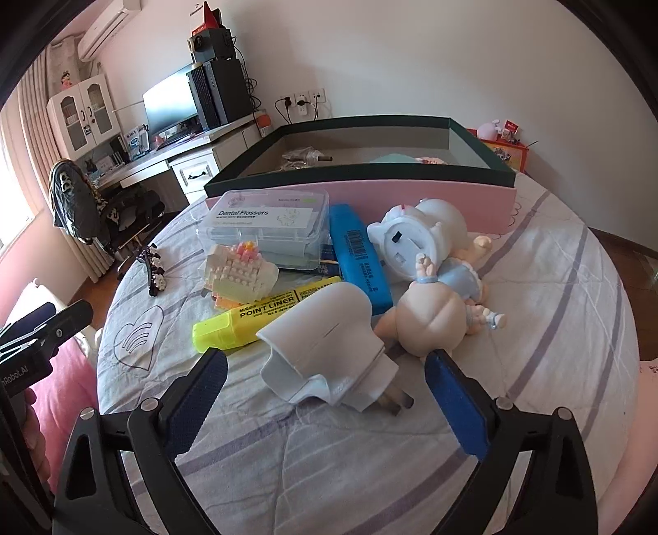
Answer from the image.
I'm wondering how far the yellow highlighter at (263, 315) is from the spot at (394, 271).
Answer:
It comes to 8.5 centimetres.
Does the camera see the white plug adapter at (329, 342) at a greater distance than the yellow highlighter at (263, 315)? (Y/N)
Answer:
N
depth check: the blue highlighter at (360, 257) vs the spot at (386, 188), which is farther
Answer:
I'd go with the spot at (386, 188).
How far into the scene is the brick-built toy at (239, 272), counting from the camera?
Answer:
Close to 13.6 centimetres.
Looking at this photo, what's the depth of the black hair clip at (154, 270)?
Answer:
The depth is 20.8 centimetres.
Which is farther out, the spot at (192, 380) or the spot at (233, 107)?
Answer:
The spot at (233, 107) is deeper.
